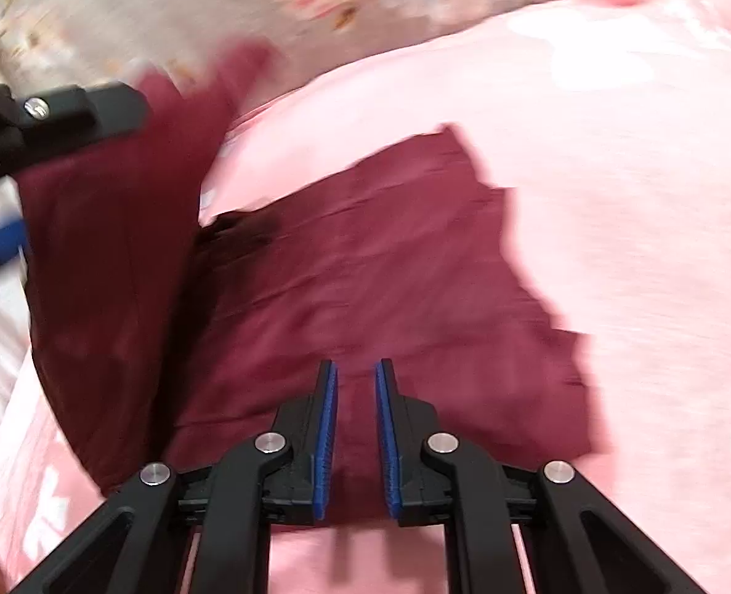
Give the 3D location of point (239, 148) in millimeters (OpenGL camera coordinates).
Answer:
(-202, 236, -550)

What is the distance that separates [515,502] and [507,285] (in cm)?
15.8

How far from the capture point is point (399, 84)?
1.389 feet

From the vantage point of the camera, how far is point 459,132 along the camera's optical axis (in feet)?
1.083

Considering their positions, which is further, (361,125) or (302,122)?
(302,122)

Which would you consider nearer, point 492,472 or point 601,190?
point 492,472

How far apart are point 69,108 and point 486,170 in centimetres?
28.6

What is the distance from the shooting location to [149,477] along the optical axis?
0.205 feet

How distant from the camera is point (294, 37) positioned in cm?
47.9

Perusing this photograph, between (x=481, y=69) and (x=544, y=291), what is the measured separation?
1.045 ft

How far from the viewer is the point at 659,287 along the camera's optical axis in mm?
170

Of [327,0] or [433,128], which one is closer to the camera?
[433,128]

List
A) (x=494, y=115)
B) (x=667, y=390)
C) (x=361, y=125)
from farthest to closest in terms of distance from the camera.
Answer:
(x=361, y=125) → (x=494, y=115) → (x=667, y=390)

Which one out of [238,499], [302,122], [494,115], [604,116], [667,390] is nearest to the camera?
[238,499]

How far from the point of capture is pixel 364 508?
0.151 m

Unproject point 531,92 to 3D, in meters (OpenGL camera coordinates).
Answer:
(0.173, 0.205, -0.321)

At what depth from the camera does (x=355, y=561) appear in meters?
0.135

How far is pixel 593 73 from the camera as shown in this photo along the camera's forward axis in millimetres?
301

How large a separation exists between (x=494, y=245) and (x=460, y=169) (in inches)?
3.61

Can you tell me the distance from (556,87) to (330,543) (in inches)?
16.63

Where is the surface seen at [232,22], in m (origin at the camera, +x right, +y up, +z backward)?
(-0.200, 0.413, -0.438)

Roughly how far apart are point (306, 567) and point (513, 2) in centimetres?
70.0

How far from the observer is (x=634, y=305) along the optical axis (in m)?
0.173
